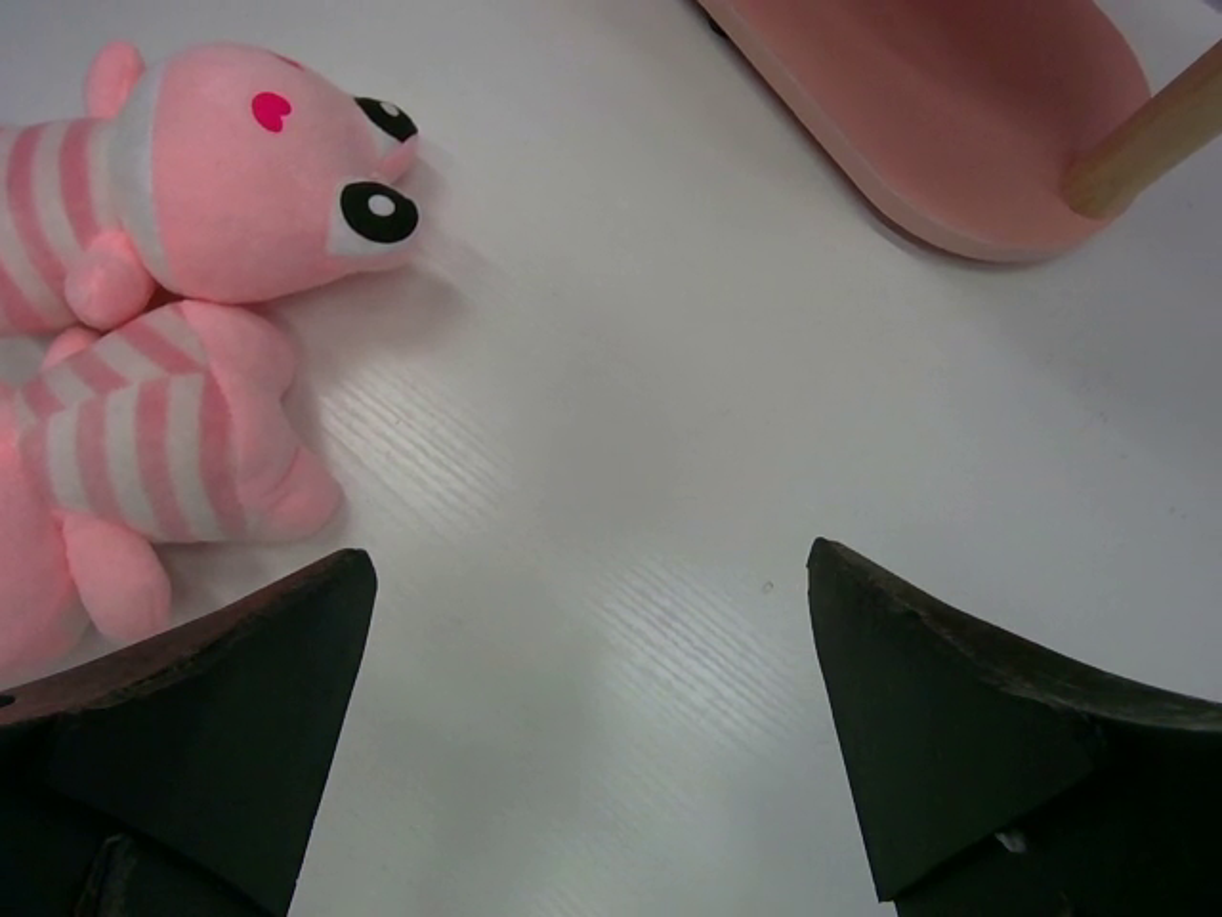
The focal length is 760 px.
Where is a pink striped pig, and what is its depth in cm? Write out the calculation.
Position in the image: (222, 176)
Endpoints: (204, 46), (209, 298)
Size in the image = sqrt((209 - 204)^2 + (298 - 46)^2) = 252 px
Real size: about 9.0 cm
Distance = focal length * real size / size in the image = 760 * 9.0 / 252 = 27.1 cm
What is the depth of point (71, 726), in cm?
6.8
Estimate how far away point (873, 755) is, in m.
0.11
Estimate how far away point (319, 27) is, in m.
0.37
